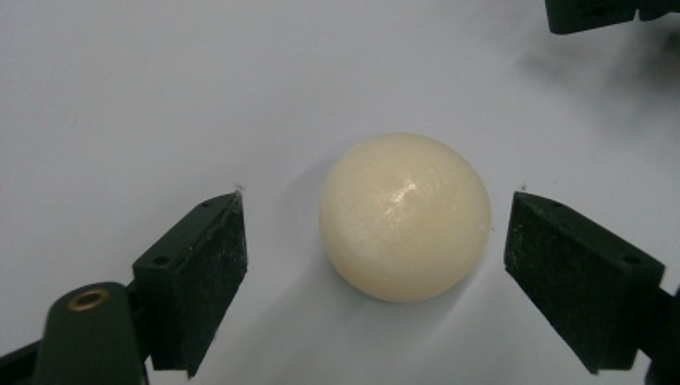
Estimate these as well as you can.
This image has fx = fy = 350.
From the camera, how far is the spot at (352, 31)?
225 millimeters.
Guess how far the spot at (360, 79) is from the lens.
205 millimeters.
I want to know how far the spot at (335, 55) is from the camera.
214 millimeters.
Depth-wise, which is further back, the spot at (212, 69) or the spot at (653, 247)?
The spot at (212, 69).
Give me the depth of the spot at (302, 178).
172 millimeters.
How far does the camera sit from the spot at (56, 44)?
215 millimeters.
